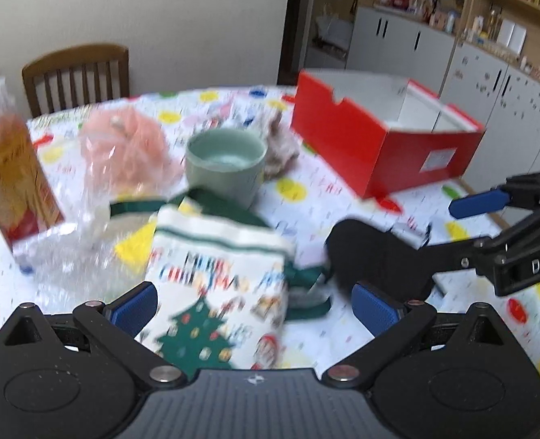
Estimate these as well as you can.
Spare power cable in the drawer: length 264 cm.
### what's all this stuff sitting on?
It's on a table with a white cover that has a colorful printed pattern.

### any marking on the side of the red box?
Yes, there's a small pale label on its side.

### Let me know the depth of the desk seen at 359,201.
The desk seen at 359,201 is at a depth of 39.5 cm.

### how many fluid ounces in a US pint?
A US pint is 16 US fluid ounces.

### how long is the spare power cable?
The spare power cable is 264 cm long.

### Estimate depth: the spot at pixel 514,214.
Measured from the camera, the spot at pixel 514,214 is 148.9 cm away.

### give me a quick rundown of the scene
A cluttered table holds crumpled cloth or bag-like items, a grey-green round container and a red open box with a white inside. Black gripper parts show along the bottom and right edges. A wooden chair and pale cabinets are in the background.

